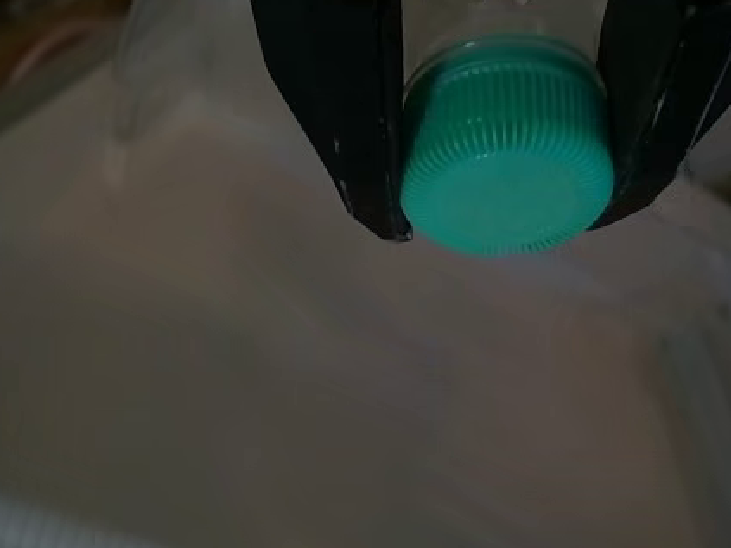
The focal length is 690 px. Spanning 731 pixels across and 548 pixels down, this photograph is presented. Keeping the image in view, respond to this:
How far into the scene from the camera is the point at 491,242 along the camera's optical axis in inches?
3.71

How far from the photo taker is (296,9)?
69 millimetres

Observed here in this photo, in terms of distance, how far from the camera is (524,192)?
0.280 feet

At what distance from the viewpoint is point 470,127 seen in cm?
8.1

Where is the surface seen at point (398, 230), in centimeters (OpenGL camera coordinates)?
(0.5, 0.6, -9.7)

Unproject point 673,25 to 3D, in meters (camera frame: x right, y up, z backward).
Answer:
(0.031, 0.025, -0.067)

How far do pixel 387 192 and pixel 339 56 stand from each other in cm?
2.2

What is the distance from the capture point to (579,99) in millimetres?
81

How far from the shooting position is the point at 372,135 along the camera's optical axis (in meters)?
0.081

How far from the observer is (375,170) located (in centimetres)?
8.6

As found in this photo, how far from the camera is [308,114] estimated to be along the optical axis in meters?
0.078

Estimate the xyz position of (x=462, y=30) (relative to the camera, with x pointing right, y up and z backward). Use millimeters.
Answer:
(12, 30, -85)

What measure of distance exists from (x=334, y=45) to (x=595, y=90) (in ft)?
0.108

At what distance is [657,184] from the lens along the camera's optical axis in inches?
3.35
